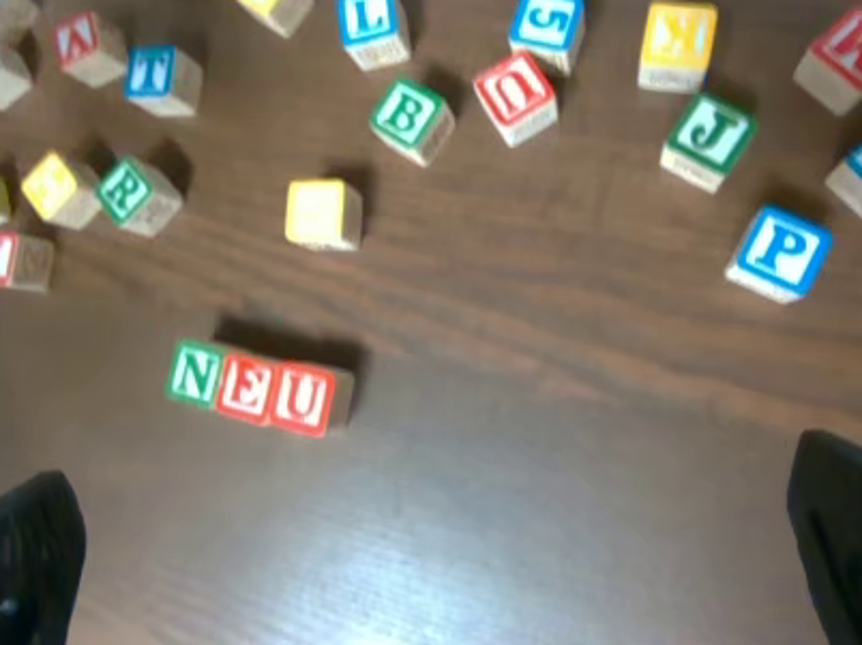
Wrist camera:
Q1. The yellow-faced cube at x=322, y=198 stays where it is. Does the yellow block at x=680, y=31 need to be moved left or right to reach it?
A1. left

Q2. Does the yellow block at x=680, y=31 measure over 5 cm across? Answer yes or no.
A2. No

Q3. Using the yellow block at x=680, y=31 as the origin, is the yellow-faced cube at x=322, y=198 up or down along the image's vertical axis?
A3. down

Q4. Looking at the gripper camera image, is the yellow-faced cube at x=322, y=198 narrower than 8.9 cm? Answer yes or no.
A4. Yes

